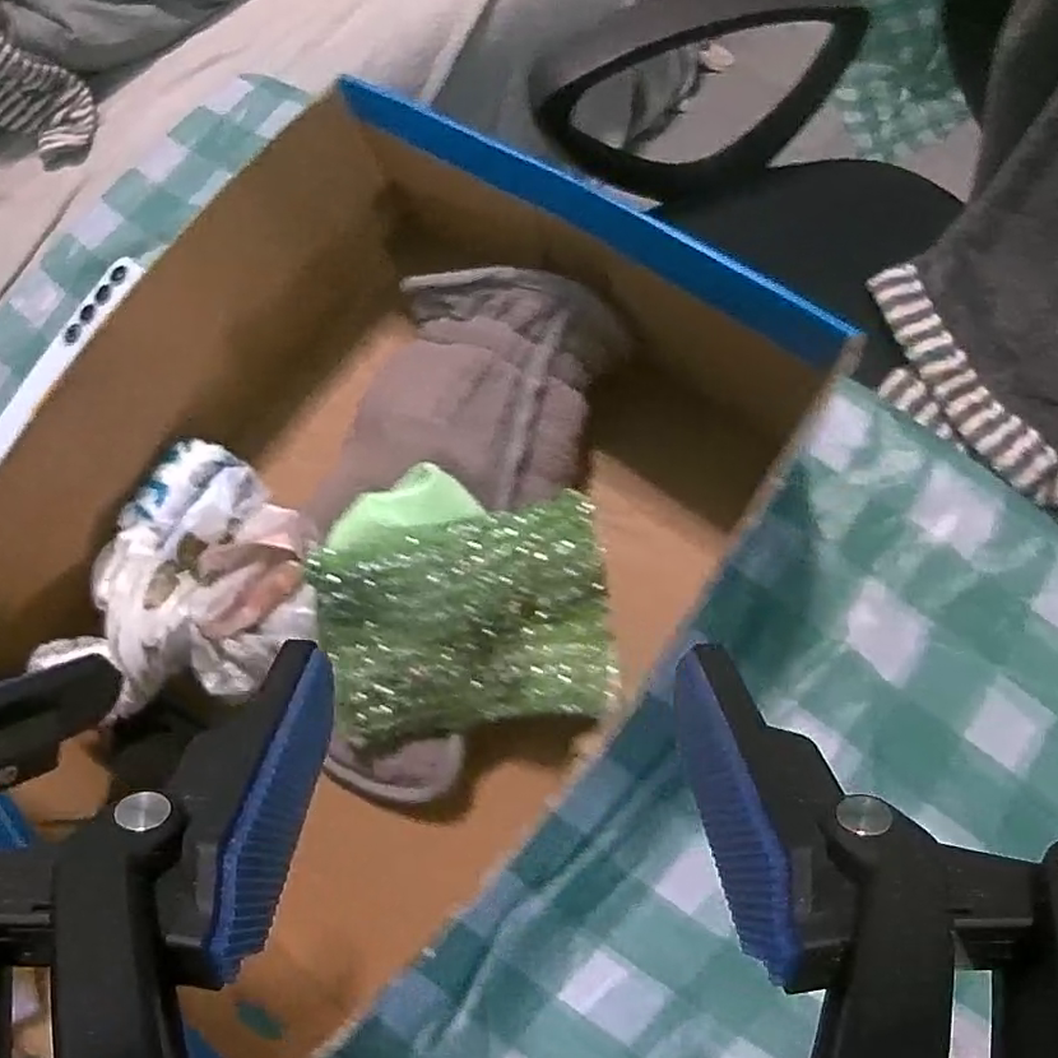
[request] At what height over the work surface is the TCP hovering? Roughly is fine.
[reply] The tips are 18 centimetres up.
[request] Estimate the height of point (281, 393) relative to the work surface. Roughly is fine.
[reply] It's 0 centimetres up.
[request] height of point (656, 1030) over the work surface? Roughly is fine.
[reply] It's 0 centimetres up.
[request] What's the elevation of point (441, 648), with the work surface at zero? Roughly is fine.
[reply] It's 6 centimetres up.
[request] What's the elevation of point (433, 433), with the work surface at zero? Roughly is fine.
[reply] It's 5 centimetres up.
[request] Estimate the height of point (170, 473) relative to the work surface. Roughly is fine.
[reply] It's 4 centimetres up.
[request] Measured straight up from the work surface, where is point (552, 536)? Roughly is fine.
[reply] It's 6 centimetres up.
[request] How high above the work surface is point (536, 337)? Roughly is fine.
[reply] It's 5 centimetres up.
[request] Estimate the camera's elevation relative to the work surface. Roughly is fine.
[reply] The camera is at 31 centimetres.
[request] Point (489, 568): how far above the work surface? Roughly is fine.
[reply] It's 6 centimetres up.
